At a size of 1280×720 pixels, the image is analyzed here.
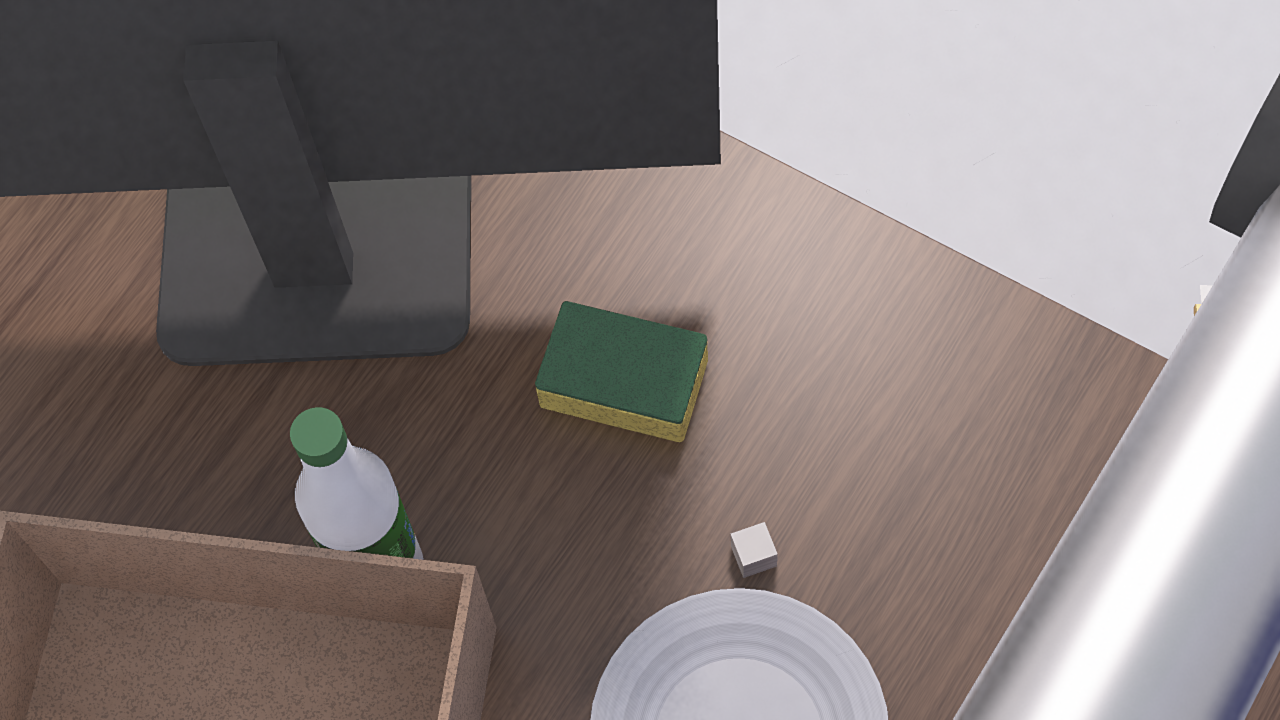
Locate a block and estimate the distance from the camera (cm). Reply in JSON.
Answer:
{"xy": [754, 549], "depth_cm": 140.0}

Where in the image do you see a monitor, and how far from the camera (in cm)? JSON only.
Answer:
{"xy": [339, 119], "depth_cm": 136.3}

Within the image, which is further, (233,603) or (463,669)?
(233,603)

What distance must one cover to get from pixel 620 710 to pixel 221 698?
0.26 m

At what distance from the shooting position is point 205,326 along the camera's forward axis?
1503 millimetres

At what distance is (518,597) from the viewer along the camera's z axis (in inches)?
55.85

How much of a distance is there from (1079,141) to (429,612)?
115.6cm

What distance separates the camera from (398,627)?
4.628 ft

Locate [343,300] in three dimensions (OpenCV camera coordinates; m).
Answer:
(-0.208, -0.042, 1.507)

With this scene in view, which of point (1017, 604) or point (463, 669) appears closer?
point (463, 669)

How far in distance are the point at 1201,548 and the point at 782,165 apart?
0.86 metres

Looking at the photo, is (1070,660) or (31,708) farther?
(31,708)

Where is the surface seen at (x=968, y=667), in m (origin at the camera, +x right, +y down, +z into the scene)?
(0.212, 0.198, 1.385)

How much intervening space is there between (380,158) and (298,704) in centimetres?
35.9

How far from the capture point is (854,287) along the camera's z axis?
150.4cm

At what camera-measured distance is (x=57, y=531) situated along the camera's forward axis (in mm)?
1334

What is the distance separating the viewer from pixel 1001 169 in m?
2.27

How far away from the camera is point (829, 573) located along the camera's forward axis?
4.645ft

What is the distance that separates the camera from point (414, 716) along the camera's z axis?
1.39m
